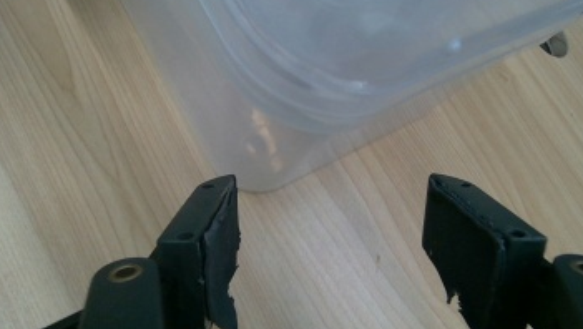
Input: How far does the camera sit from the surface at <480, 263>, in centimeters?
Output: 7.3
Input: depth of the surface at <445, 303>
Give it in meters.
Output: 0.207
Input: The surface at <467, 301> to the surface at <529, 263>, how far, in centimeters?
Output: 1.7
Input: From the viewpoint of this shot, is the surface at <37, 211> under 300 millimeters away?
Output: Yes.
